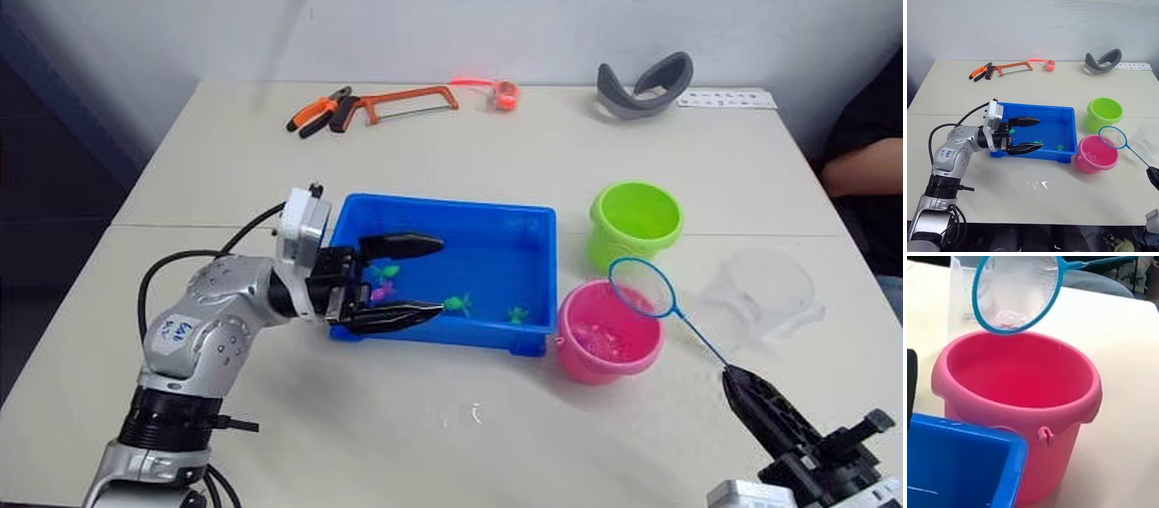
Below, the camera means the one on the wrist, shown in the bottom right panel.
Input: Camera distance of pixel <939, 437> in centimeters? Use a full sentence.
Output: The depth of pixel <939, 437> is 26 cm.
Input: Camera distance of pixel <985, 465> in centimeters? Use a full sentence.
Output: The depth of pixel <985, 465> is 27 cm.
Input: Camera distance of pixel <1067, 485> in centimeters? Use a full sentence.
Output: The depth of pixel <1067, 485> is 36 cm.
Input: Camera distance of pixel <1043, 284> in centimeters? Use a full sentence.
Output: The depth of pixel <1043, 284> is 35 cm.
